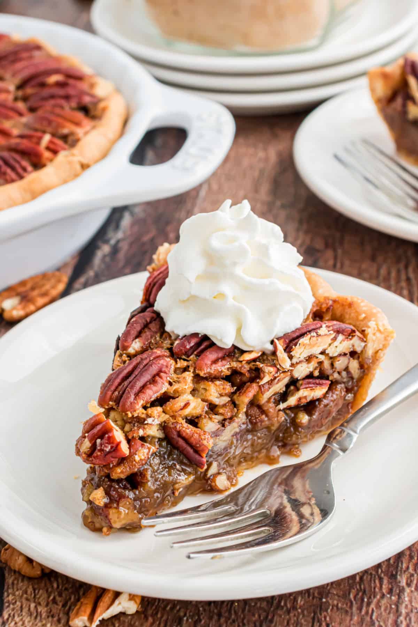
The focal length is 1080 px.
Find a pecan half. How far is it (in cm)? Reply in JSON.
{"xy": [320, 340], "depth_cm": 34.8}
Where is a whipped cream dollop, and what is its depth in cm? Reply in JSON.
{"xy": [233, 280], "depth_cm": 34.7}
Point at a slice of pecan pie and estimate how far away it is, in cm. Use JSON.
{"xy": [218, 402], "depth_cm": 34.2}
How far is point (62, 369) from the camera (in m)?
0.381
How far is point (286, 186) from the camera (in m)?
0.514
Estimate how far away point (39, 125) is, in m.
0.478
